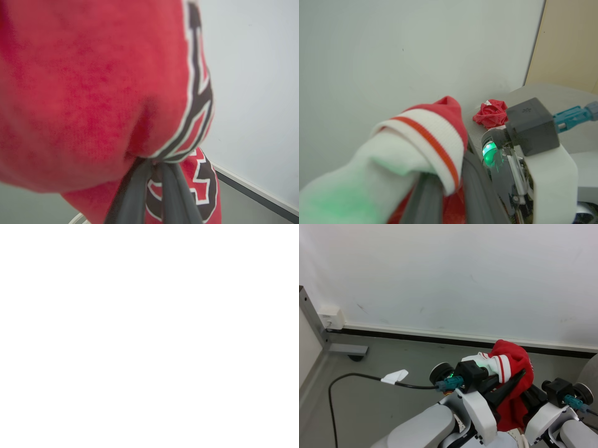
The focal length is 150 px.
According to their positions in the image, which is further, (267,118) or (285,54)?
(267,118)

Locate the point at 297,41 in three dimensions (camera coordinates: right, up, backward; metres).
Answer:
(0.382, 0.185, -0.373)

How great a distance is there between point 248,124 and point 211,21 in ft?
1.233

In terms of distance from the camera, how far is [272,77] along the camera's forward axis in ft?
1.424

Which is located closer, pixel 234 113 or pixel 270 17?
pixel 270 17

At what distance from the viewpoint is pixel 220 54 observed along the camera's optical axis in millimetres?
522

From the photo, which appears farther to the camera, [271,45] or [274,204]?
[274,204]

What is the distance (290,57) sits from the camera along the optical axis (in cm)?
39.3

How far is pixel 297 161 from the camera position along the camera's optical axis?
1.455 feet

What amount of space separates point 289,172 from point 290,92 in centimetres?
27.7

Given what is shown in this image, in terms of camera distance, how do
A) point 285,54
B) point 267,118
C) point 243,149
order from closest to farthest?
point 285,54, point 267,118, point 243,149

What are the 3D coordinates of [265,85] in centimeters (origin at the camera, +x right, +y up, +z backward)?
(35.6, 8.4, -45.4)

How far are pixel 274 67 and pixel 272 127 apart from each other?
0.631ft

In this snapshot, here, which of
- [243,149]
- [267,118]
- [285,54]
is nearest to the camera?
[285,54]

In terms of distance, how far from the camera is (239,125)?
0.547m

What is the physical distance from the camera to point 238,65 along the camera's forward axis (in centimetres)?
49.3

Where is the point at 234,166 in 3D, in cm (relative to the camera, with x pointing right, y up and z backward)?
(35.9, -23.2, -61.4)

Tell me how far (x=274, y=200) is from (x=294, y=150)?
23.2cm

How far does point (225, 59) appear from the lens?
1.692ft

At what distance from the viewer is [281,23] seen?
1.270ft

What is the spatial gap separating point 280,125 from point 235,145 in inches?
6.76

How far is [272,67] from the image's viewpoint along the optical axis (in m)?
0.427

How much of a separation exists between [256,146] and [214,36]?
419 millimetres
